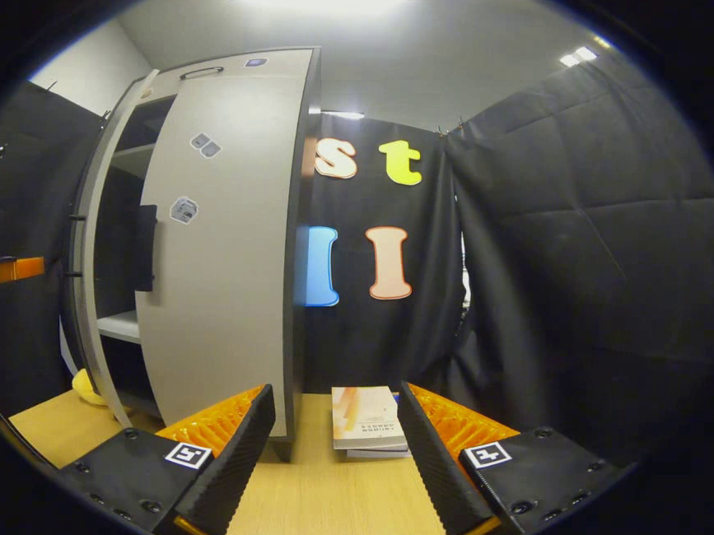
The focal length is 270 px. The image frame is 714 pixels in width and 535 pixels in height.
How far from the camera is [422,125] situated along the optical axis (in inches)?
47.82

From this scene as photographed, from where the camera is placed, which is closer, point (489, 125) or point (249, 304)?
point (249, 304)

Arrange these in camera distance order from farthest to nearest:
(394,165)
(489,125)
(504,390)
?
1. (394,165)
2. (489,125)
3. (504,390)

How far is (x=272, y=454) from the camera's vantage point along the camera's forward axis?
0.447 metres

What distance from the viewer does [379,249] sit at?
0.976 m

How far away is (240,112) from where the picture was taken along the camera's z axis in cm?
33.4

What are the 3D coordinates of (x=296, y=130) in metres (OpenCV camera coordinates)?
(-0.093, -0.257, 0.369)

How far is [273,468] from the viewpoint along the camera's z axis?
39.6 cm

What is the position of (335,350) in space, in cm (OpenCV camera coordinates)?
(-7.3, 33.4, 88.7)

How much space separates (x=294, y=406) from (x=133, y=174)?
760 mm

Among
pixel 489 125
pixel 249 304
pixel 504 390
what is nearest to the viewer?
pixel 249 304

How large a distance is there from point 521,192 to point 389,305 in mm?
659

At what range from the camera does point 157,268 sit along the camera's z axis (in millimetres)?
306

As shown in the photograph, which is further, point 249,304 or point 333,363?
point 333,363

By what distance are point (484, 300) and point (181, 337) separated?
952 millimetres

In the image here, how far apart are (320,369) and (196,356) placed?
0.606m

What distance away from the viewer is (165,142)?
293mm

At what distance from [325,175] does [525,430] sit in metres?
1.258

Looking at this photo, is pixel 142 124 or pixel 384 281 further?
pixel 384 281

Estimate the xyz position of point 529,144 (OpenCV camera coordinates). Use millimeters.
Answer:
(581, -464, 641)

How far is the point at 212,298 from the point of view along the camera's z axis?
13.30 inches

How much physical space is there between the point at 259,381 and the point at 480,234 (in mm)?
928

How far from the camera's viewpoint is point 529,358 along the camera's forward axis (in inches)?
25.74
